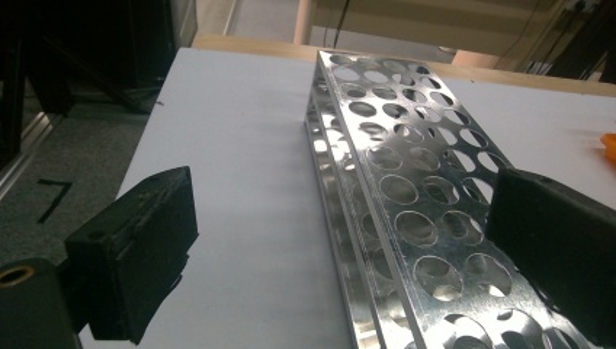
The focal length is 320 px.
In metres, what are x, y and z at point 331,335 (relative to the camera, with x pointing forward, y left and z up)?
(0.172, -0.013, -0.088)

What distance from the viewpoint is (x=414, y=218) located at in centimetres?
14.3

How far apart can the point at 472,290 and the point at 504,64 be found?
1862 millimetres

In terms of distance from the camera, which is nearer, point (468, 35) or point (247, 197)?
point (247, 197)

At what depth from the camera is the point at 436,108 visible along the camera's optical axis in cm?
22.3

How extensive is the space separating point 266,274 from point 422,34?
1581 mm

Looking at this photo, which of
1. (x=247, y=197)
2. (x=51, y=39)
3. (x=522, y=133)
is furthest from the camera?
(x=51, y=39)

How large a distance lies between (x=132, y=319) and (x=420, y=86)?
239 millimetres

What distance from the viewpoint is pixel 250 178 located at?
24.5cm

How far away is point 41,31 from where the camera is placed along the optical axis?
105.4cm

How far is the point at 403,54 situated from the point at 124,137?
72.57 inches

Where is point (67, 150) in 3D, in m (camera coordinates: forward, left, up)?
(1.100, 0.845, 0.085)

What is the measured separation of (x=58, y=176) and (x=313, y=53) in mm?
996

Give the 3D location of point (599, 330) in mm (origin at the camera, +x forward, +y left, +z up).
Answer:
(69, -64, -34)

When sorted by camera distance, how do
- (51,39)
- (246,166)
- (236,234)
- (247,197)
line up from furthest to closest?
(51,39), (246,166), (247,197), (236,234)

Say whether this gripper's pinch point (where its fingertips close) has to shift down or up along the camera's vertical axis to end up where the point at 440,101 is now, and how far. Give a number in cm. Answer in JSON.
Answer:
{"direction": "up", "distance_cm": 6.2}

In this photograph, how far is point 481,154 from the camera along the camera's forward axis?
0.628 ft

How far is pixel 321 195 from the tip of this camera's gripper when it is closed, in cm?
12.8

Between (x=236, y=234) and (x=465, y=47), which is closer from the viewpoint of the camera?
(x=236, y=234)

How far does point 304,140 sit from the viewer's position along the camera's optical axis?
29.0cm

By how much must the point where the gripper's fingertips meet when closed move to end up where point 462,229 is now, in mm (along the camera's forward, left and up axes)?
(30, -61, -17)

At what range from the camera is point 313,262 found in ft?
0.66

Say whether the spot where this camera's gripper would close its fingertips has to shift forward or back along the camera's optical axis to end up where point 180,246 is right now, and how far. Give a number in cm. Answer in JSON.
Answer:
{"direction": "back", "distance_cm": 3.4}

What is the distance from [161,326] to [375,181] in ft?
0.43

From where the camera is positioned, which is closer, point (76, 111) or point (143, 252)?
point (143, 252)

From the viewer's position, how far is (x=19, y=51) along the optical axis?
3.213 ft

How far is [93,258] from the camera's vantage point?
55 mm
